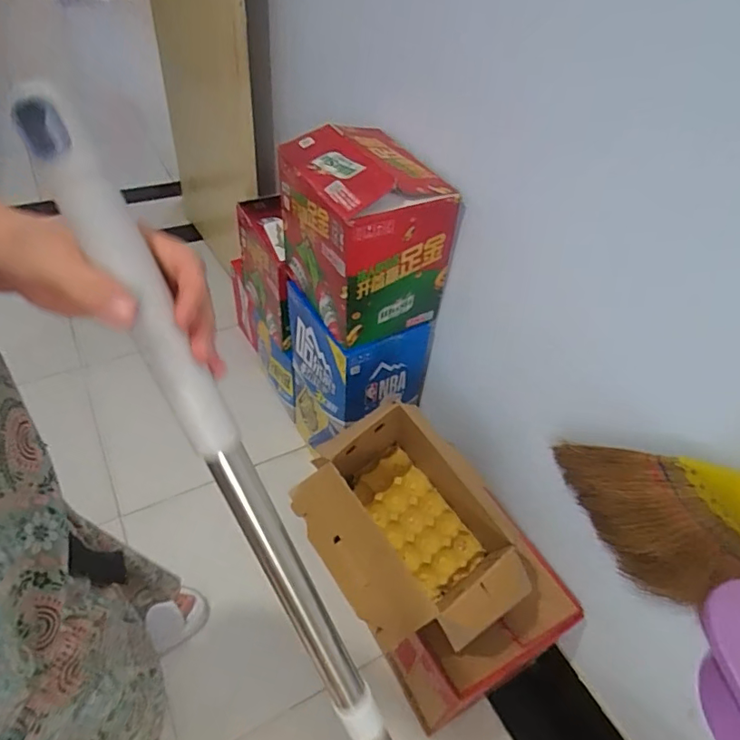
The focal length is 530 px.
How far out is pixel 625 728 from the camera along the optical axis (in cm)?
100.0

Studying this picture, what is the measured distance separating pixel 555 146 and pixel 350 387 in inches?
24.56

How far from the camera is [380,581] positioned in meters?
0.839

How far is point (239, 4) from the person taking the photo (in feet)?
4.094

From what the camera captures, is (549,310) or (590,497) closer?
(590,497)

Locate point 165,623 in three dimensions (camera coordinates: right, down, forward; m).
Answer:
(-0.442, 0.547, 1.135)

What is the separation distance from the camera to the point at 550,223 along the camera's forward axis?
2.745 ft

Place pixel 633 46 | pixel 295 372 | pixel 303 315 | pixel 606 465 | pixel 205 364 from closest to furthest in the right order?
1. pixel 205 364
2. pixel 633 46
3. pixel 606 465
4. pixel 303 315
5. pixel 295 372

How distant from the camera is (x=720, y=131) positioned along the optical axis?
56.2 cm

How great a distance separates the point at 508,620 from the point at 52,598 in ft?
2.747

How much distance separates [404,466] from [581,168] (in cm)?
64.1

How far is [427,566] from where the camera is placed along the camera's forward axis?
1.014 m

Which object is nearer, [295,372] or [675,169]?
[675,169]

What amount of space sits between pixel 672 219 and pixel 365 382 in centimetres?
61.5

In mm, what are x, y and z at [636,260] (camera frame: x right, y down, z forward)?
(421, -173, 831)

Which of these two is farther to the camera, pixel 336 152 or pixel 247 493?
pixel 336 152

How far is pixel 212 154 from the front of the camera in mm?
1764

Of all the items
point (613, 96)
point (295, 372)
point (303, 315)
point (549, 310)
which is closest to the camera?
point (613, 96)

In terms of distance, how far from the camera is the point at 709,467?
0.651 m

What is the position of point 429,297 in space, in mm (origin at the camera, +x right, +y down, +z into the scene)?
(121, -147, 1072)

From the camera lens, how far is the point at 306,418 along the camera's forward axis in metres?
1.454

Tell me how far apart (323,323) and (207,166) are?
1037 millimetres

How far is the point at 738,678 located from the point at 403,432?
66.5 cm
